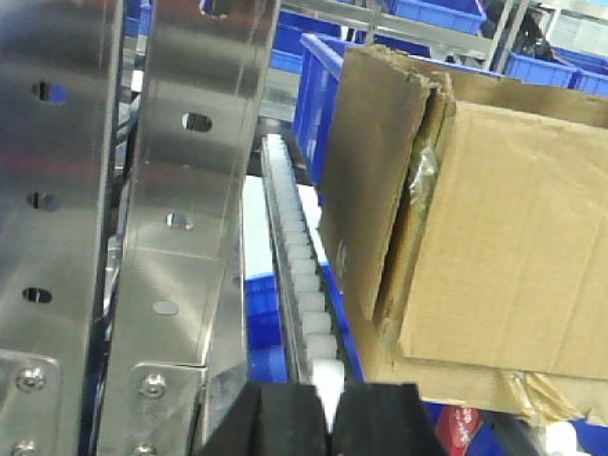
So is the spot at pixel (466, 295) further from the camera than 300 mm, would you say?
Yes.
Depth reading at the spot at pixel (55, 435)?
Roughly 337 mm.
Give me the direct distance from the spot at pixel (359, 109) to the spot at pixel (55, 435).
Roughly 298 mm.
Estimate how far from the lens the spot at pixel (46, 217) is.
Roughly 291 mm.
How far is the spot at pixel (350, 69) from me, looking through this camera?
Roughly 587 mm.
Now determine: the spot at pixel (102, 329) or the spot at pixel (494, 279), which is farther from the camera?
The spot at pixel (494, 279).
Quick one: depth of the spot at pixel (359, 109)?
Roughly 502 mm.
